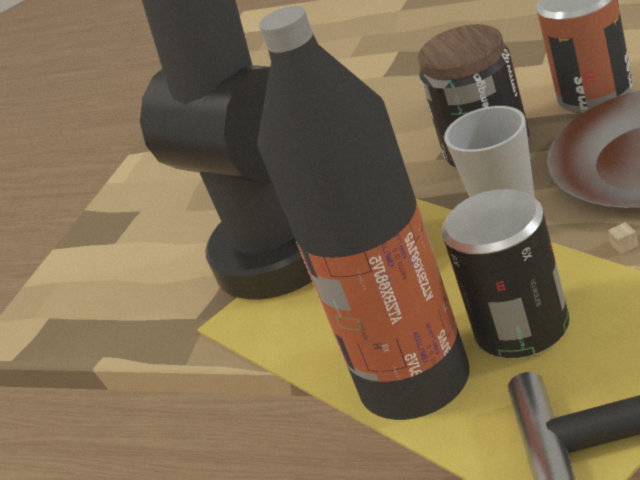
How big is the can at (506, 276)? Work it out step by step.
Real size ≈ 12.6 cm
Edges: (485, 192), (526, 357)
Apparent size = √((526 - 485)² + (357 - 192)²) = 170 px
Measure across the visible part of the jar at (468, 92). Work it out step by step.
Real size ≈ 8.3 cm
Edges: (428, 105), (515, 79)
Apparent size = √((515 - 428)² + (105 - 79)²) = 91 px
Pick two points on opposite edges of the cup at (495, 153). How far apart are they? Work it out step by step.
Real size ≈ 6.2 cm
Edges: (453, 159), (528, 150)
Apparent size = √((528 - 453)² + (159 - 150)²) = 76 px
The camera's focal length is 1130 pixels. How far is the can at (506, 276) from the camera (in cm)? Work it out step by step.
Depth = focal length × real size / apparent size = 1130 × 12.6 / 170 = 83.8 cm
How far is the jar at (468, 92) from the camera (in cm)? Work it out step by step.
Depth = focal length × real size / apparent size = 1130 × 8.3 / 91 = 103.1 cm
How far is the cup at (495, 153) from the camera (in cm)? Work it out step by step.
Depth = focal length × real size / apparent size = 1130 × 6.2 / 76 = 92.2 cm
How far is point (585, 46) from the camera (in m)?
1.05
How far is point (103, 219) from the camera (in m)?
1.23
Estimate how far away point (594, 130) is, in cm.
105.0
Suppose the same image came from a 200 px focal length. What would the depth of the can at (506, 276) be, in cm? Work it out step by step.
Depth = focal length × real size / apparent size = 200 × 12.6 / 170 = 14.8 cm
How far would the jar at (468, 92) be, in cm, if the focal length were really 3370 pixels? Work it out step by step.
Depth = focal length × real size / apparent size = 3370 × 8.3 / 91 = 307.4 cm
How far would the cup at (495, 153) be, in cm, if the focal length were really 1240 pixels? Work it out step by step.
Depth = focal length × real size / apparent size = 1240 × 6.2 / 76 = 101.2 cm
